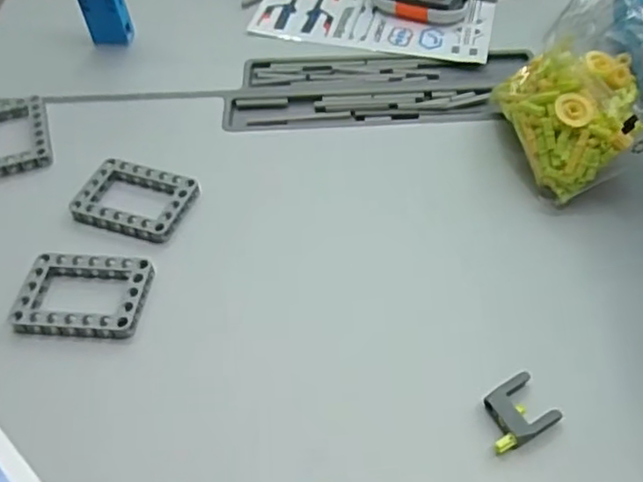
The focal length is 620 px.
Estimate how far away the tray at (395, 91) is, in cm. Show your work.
Edge pixels: (230, 97), (500, 83)
Physical span ≈ 21.8 cm
Span in pixels = sqrt((500 - 230)^2 + (97 - 83)^2) = 270 px
Distance from the camera = focal length * physical span / span in pixels = 620 * 21.8 / 270 = 50.1 cm
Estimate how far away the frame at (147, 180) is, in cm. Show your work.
Edge pixels: (81, 187), (185, 215)
Physical span ≈ 7.1 cm
Span in pixels = sqrt((185 - 81)^2 + (215 - 187)^2) = 108 px
Distance from the camera = focal length * physical span / span in pixels = 620 * 7.1 / 108 = 40.8 cm
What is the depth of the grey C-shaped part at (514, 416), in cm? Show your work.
Edge pixels: (498, 453), (560, 411)
Physical span ≈ 4.0 cm
Span in pixels = sqrt((560 - 498)^2 + (453 - 411)^2) = 75 px
Distance from the camera = focal length * physical span / span in pixels = 620 * 4.0 / 75 = 33.1 cm
